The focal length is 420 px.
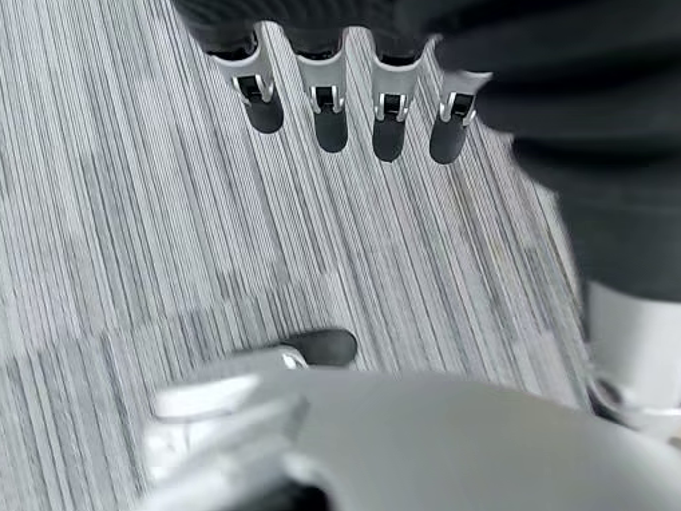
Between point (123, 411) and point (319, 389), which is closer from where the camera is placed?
point (319, 389)

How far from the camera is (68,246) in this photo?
58.9cm

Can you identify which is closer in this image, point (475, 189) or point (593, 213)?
point (593, 213)

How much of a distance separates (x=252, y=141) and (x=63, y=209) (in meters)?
0.275

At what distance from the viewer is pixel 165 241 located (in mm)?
609

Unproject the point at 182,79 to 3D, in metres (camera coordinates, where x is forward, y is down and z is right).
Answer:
(0.657, -0.270, -0.241)

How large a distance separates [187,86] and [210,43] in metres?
0.609

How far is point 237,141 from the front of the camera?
2.139ft

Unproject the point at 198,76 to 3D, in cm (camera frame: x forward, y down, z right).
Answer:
(66.2, -27.7, -21.8)

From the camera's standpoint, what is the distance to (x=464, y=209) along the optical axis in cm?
69.0

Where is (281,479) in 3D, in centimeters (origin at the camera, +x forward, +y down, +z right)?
(10.7, 5.6, -1.5)

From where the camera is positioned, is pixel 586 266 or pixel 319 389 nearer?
pixel 586 266

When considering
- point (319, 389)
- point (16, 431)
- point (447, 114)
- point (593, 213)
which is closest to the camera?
point (593, 213)

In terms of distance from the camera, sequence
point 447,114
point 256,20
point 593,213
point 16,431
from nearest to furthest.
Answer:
1. point 593,213
2. point 256,20
3. point 447,114
4. point 16,431

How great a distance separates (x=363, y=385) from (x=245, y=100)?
11.9 cm

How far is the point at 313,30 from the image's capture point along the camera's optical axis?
8.5 centimetres

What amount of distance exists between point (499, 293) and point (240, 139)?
1.566 ft

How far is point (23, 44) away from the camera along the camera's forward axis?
63.2cm

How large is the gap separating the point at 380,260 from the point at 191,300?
0.281 meters

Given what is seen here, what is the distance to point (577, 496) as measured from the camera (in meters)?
0.076

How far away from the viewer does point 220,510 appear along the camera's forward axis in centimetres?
10.3

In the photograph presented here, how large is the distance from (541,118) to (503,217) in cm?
69.2

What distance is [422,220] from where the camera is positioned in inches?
26.53
